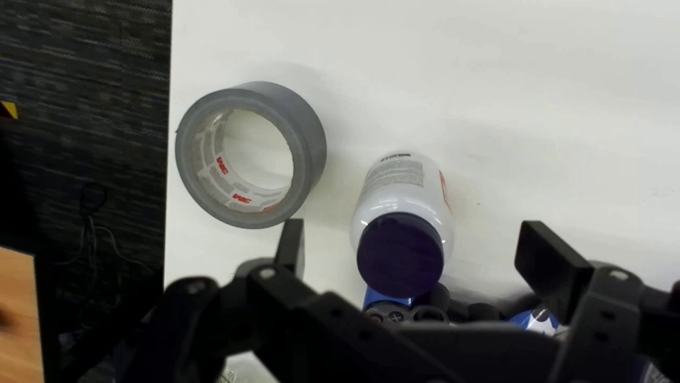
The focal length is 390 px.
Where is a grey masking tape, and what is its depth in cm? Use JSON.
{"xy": [248, 206], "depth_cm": 29.8}
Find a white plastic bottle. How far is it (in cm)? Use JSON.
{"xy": [402, 219], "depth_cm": 20.5}
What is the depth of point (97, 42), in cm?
113.0
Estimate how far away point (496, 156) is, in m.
0.29
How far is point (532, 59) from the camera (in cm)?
26.4
